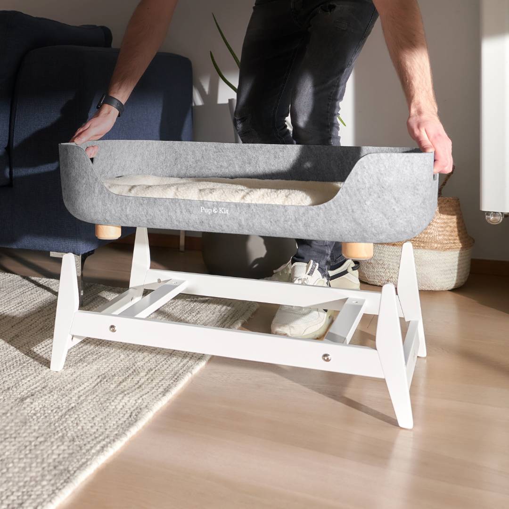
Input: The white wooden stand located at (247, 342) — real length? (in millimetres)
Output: 739 mm.
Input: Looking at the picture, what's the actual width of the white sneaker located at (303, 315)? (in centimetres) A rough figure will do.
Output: 12 cm.
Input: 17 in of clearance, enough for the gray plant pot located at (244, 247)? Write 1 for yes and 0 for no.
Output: 1
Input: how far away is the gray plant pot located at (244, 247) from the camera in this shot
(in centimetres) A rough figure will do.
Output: 253 cm.
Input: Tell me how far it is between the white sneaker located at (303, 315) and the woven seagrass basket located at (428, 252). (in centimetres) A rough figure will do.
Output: 56 cm.
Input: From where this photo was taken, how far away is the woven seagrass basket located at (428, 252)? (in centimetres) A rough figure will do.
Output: 248 cm.
